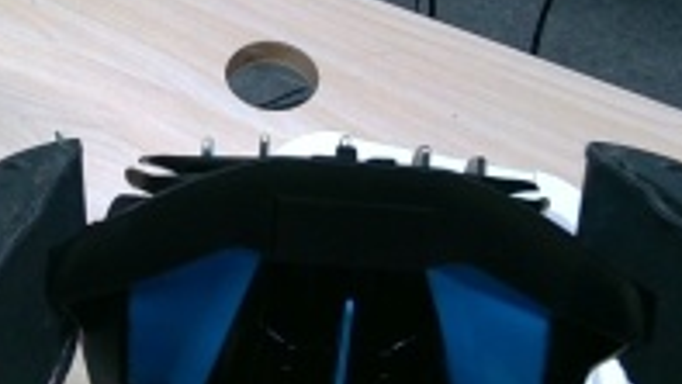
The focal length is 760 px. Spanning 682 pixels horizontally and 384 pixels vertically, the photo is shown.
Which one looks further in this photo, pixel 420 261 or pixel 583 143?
pixel 583 143

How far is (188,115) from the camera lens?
0.374m

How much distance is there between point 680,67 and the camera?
1399 millimetres

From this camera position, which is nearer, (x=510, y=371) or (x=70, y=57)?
(x=510, y=371)

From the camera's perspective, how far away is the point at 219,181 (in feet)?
0.248

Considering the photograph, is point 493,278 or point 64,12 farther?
point 64,12

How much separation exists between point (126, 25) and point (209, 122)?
0.082 m

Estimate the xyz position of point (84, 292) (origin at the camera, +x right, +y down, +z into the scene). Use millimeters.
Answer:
(-27, 10, 77)

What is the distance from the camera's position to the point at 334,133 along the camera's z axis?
0.382 m

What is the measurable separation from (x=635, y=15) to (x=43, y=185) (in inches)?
60.61

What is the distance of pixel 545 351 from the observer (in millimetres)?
83

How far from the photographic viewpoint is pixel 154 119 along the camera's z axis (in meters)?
0.369

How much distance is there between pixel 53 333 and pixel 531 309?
51 mm

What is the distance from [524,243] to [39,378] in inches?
2.03

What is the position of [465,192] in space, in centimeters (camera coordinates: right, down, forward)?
(1.2, 0.0, 7.7)

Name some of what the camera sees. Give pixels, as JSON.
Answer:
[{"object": "black-and-blue folded rack", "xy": [320, 361]}]

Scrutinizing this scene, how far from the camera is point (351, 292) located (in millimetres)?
83

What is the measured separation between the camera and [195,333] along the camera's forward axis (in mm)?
81
